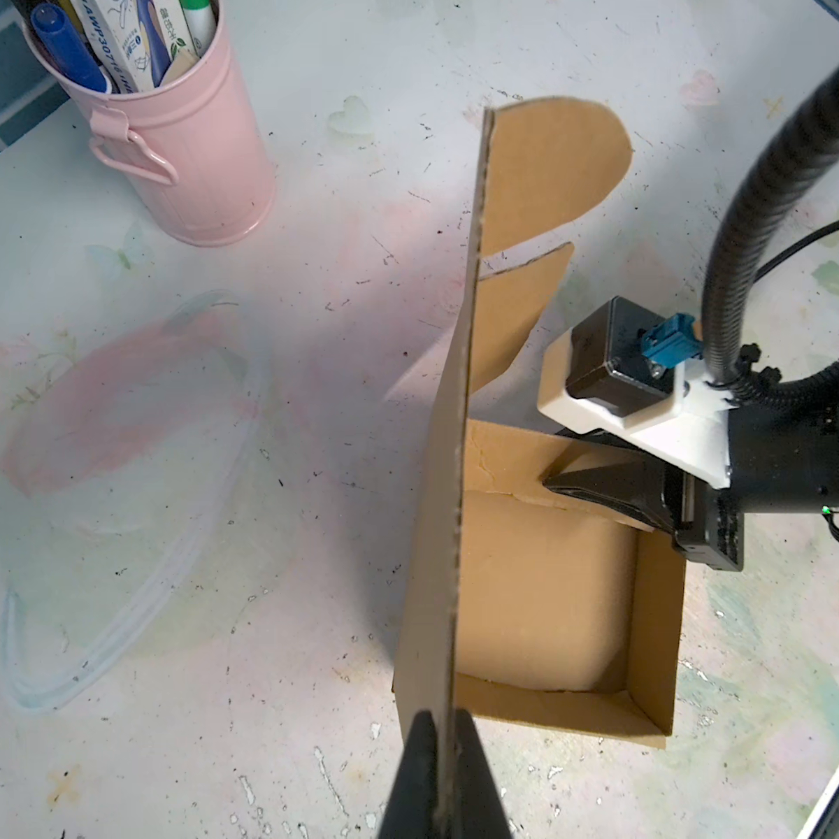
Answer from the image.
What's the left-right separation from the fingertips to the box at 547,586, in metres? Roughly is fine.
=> 0.08 metres to the right
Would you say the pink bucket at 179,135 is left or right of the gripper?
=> left
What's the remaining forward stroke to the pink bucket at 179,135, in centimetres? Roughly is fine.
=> roughly 24 centimetres
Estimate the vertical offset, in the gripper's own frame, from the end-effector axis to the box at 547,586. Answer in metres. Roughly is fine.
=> 0.13 metres down
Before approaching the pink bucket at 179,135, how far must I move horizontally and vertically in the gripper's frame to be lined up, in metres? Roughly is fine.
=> 0.14 metres to the left, 0.12 metres up
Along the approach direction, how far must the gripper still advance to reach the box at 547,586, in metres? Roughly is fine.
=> roughly 0.19 metres
